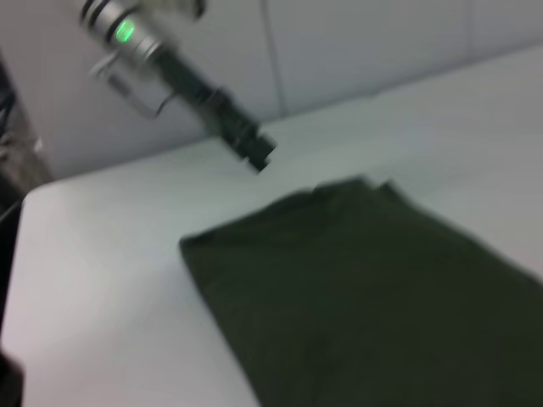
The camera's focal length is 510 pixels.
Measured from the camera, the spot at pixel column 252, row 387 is 35.7 centimeters away.
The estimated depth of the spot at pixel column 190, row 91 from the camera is 49.8 centimeters.
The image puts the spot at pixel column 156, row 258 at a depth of 54.1 centimeters.
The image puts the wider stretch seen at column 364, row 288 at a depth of 43.3 centimeters.
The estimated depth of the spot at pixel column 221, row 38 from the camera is 79.4 centimeters.
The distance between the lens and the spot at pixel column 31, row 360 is 43.1 centimeters.
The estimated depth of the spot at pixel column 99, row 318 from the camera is 46.5 centimeters.
